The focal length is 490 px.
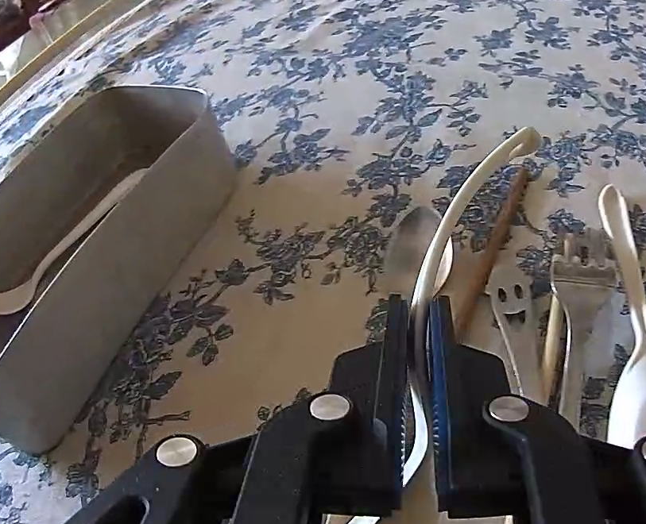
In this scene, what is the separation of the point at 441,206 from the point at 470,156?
40mm

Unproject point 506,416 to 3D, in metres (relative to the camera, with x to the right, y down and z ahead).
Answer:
(0.031, 0.028, 0.078)

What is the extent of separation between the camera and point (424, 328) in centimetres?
12.0

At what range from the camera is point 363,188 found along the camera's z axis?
0.255m

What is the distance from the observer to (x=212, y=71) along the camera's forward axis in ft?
1.289

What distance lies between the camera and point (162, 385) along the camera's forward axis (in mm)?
207

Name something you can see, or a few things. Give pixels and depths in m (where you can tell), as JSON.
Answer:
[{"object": "metal spoon", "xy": [413, 244]}, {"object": "white ladle-like spoon", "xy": [461, 205]}, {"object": "metal fork", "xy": [584, 284], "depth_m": 0.177}, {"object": "brown chopstick", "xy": [497, 236], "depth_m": 0.213}, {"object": "white plastic spoon", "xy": [640, 356], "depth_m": 0.144}, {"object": "smiling cut-out", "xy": [508, 300], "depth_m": 0.191}]

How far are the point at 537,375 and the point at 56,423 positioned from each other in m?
0.207

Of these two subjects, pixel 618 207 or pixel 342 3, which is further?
pixel 342 3

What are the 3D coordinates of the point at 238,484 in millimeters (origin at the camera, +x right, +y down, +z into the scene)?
(-16, 39, 79)

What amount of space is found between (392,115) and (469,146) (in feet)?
0.193

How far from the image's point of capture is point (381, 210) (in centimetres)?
24.2

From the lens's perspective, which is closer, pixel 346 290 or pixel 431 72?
pixel 346 290

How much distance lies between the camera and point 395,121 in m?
0.288

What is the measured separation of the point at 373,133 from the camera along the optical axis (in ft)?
0.933

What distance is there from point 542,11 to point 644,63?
0.115 meters

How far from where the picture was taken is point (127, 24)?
566 mm

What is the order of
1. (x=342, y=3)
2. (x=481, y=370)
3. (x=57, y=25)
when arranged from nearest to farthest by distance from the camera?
(x=481, y=370), (x=342, y=3), (x=57, y=25)
